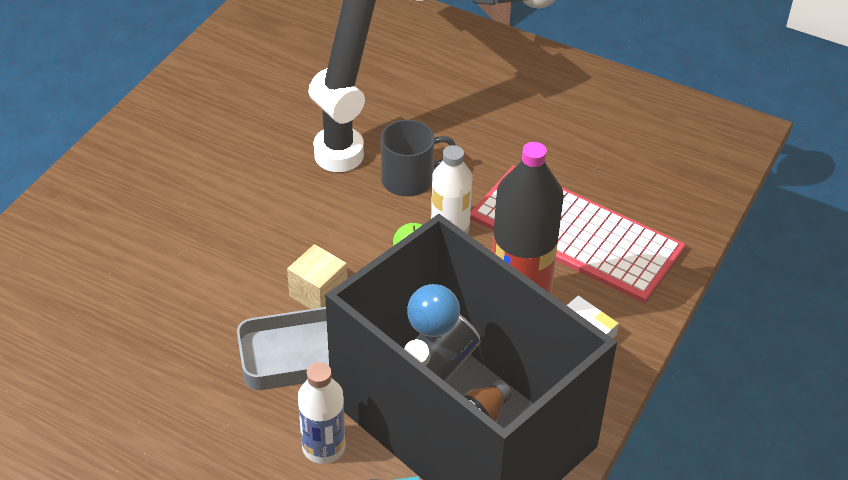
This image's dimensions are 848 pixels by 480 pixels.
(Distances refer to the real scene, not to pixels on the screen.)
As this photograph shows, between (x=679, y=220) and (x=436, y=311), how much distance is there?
55.0cm

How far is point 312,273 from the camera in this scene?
1930 millimetres

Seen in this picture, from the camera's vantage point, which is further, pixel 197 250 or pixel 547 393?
pixel 197 250

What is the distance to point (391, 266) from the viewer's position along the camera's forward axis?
5.760ft

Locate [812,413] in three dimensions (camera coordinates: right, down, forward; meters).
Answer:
(0.742, 0.331, 2.625)

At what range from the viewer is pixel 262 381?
185.2 centimetres

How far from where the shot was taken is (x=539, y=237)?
1.801m

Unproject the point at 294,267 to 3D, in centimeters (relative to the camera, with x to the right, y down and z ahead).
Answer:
(-18.2, 3.9, 193.8)

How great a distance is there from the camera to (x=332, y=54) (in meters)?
2.034

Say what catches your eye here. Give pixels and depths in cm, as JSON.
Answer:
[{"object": "tray", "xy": [282, 347], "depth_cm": 191.2}]

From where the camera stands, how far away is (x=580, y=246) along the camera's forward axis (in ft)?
6.668

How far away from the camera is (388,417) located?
1.748 meters

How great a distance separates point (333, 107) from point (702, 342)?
105.5 centimetres

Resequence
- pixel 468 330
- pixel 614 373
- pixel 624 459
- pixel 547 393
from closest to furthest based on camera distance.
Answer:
pixel 547 393, pixel 468 330, pixel 614 373, pixel 624 459

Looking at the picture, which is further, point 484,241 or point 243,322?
point 484,241

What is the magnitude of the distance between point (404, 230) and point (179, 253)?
33.7 centimetres

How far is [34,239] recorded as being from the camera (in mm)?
2048

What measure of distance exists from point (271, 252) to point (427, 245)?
335 mm
